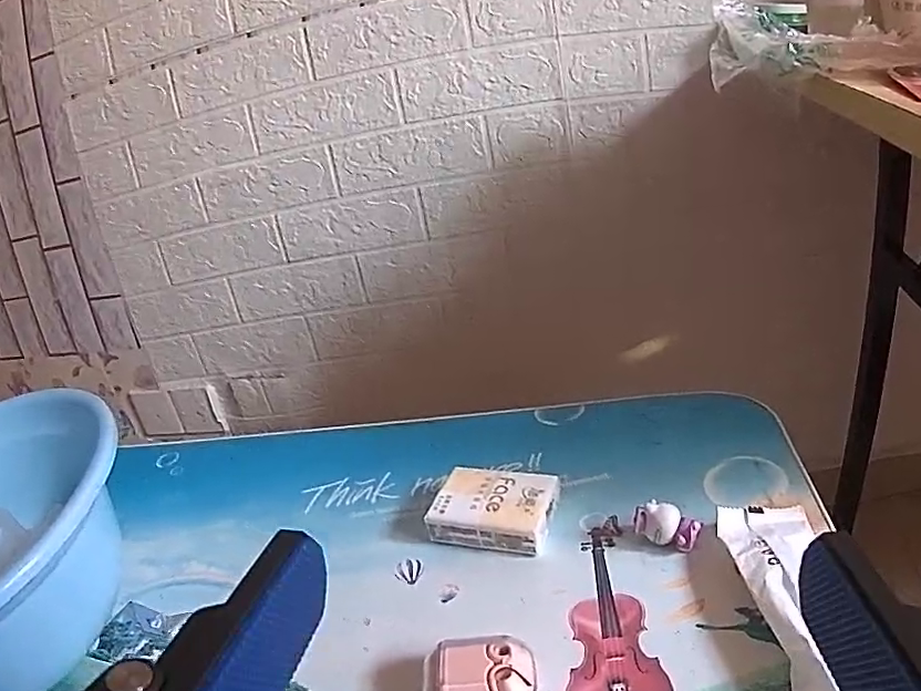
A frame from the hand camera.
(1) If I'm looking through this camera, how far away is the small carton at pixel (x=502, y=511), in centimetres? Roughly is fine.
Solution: 35 centimetres
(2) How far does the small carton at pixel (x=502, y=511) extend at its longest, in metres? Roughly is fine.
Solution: 0.06 metres
